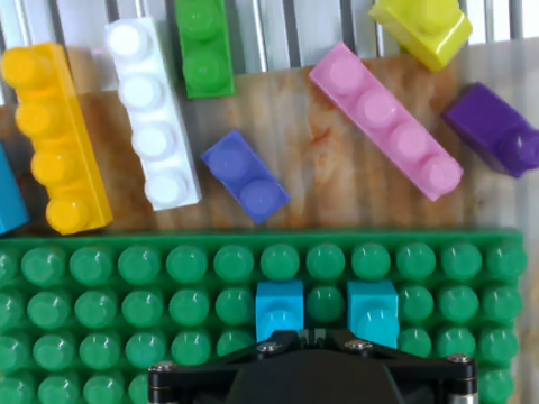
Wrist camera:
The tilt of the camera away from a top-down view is 10 deg.
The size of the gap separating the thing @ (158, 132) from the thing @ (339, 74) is 3.6 inches.
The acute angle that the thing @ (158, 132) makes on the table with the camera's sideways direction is 77 deg.
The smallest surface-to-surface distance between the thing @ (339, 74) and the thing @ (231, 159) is 2.4 inches.
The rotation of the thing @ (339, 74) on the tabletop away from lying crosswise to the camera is 44 deg.
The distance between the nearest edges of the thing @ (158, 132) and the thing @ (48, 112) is 1.4 inches.
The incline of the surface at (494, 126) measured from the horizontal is 30 deg.
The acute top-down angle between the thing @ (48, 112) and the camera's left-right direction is 77 deg.
